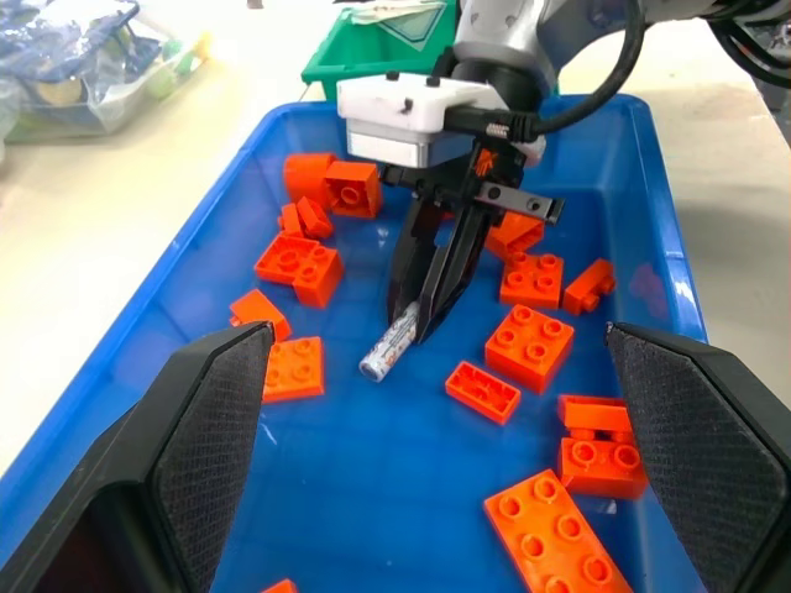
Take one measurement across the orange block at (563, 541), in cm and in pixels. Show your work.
Physical span ≈ 2.9 cm
Opposite edges: (519, 571), (588, 525)
Span in pixels = √((588 − 519)² + (571 − 525)²) = 83 px
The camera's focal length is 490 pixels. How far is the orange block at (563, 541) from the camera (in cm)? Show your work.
Distance = focal length × physical span / span in pixels = 490 × 2.9 / 83 = 17.1 cm
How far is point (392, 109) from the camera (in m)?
0.165
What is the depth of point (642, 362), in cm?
8.8
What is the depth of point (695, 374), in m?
0.072
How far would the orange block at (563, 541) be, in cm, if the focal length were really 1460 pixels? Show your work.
Distance = focal length × physical span / span in pixels = 1460 × 2.9 / 83 = 51.0 cm
